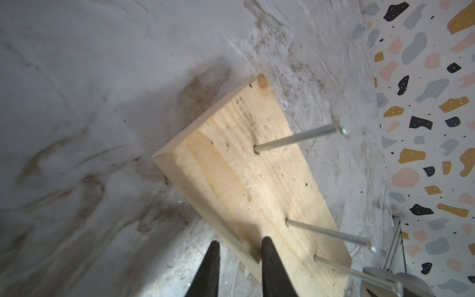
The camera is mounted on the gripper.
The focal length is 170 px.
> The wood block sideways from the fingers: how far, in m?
right 0.006
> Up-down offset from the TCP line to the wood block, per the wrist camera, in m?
up 0.031
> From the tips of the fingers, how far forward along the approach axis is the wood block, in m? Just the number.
0.010
